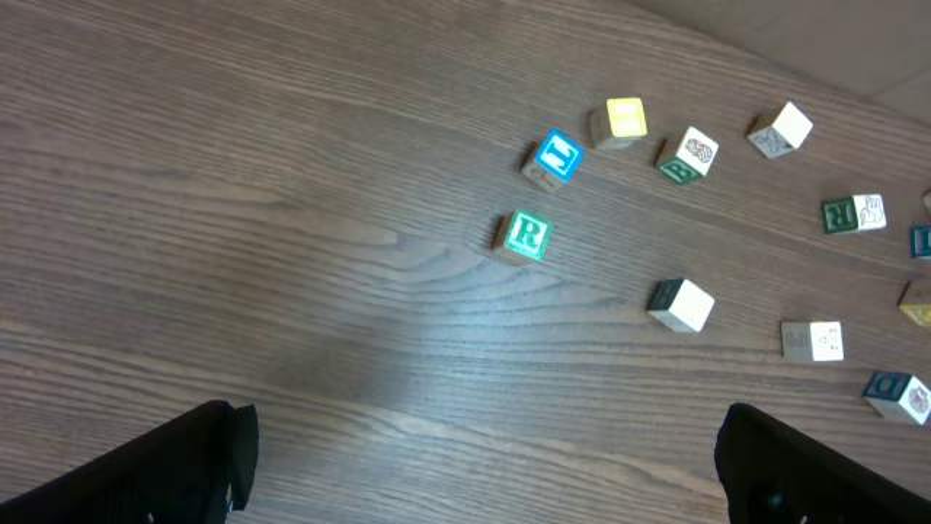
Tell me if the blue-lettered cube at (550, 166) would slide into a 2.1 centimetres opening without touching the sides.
no
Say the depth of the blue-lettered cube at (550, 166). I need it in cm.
34.3 centimetres
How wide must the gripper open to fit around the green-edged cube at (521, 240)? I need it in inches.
1.3 inches
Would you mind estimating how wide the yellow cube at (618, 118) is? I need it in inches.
1.6 inches
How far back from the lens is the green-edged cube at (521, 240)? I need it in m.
0.332 metres
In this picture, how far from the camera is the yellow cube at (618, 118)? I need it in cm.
36.0 centimetres
